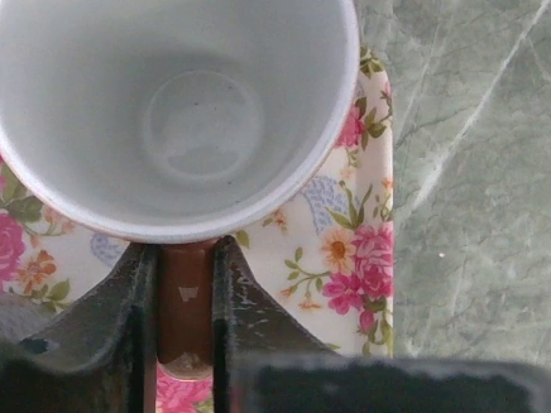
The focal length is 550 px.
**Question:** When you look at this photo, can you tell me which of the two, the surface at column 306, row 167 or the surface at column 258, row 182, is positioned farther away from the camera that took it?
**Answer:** My answer is the surface at column 258, row 182.

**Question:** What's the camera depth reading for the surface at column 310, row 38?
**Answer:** About 13 cm from the camera.

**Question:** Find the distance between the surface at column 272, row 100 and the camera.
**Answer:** The depth is 17 cm.

